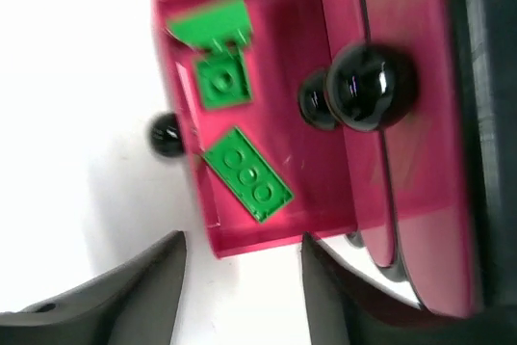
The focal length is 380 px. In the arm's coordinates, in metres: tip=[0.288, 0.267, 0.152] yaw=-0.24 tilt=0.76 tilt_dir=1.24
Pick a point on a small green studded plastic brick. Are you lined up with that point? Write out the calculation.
Small green studded plastic brick: at (232, 158)
Spot straight below the gripper: (236, 200)
Gap right in the image ≈ -0.003 m
Gap up in the image ≈ 0.029 m
Image right, in the arm's axes = (cos(yaw), sin(yaw)) = (cos(-0.24), sin(-0.24)) = (0.971, -0.238)
Image up, in the arm's axes = (-sin(yaw), cos(yaw)) = (0.238, 0.971)
Move = gap right * image right + gap up * image up = -0.003 * (0.971, -0.238) + 0.029 * (0.238, 0.971) = (0.004, 0.029) m
Goal = tip + move = (0.288, 0.267) + (0.004, 0.029) = (0.292, 0.296) m
Length of the move = sqrt(0.004^2 + 0.029^2) = 0.029 m
Lined up (within 0.02 m)? 0.029 >= 0.02, so no
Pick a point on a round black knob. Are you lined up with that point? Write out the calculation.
Round black knob: at (371, 79)
Spot straight below the gripper: (236, 200)
Gap right in the image ≈ 0.039 m
Gap up in the image ≈ 0.058 m
Image right, in the arm's axes = (cos(yaw), sin(yaw)) = (cos(-0.24), sin(-0.24)) = (0.971, -0.238)
Image up, in the arm's axes = (-sin(yaw), cos(yaw)) = (0.238, 0.971)
Move = gap right * image right + gap up * image up = 0.039 * (0.971, -0.238) + 0.058 * (0.238, 0.971) = (0.052, 0.047) m
Goal = tip + move = (0.288, 0.267) + (0.052, 0.047) = (0.340, 0.314) m
Length of the move = sqrt(0.052^2 + 0.047^2) = 0.070 m
Lined up (within 0.02 m)? 0.070 >= 0.02, so no
